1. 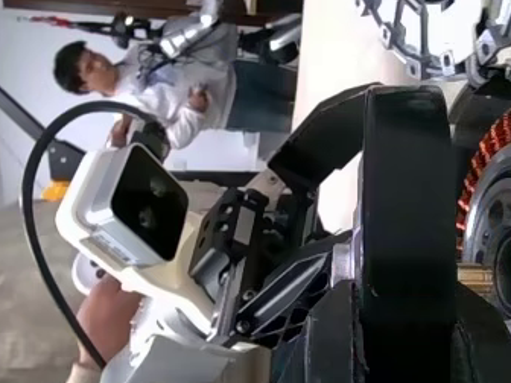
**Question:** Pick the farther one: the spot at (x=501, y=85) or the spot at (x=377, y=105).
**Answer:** The spot at (x=501, y=85), it's more distant.

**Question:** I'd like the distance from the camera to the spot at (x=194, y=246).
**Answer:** I'd estimate 27.3 cm.

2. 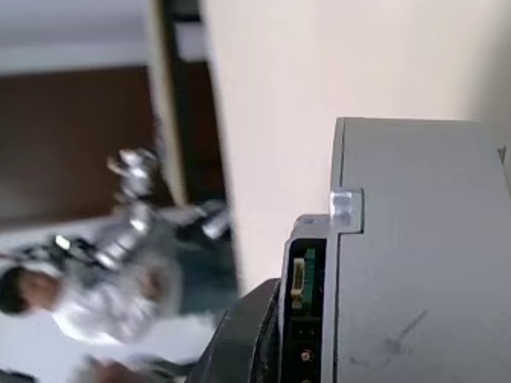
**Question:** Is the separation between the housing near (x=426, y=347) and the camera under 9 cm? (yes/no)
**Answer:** yes

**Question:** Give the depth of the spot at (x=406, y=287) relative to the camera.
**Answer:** Looks like 7.1 cm.

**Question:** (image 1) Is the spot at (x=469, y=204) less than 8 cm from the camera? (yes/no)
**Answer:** no

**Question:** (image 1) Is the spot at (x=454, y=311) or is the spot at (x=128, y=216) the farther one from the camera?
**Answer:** the spot at (x=128, y=216)

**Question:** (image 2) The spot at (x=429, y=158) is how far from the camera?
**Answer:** 8.5 cm or so.

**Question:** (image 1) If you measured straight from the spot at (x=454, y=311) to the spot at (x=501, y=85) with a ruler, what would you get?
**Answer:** I'd say 8.9 cm.

